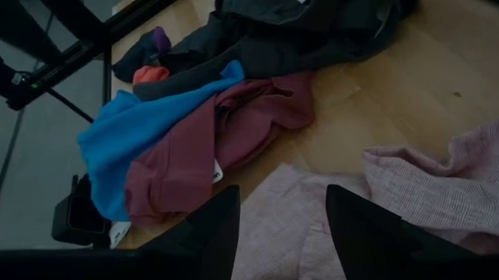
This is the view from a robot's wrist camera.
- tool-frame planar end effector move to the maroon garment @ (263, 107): 0.4 cm to the left, then 0.0 cm up
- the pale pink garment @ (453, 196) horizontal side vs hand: Right
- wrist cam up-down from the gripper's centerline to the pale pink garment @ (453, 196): 1.9 cm down
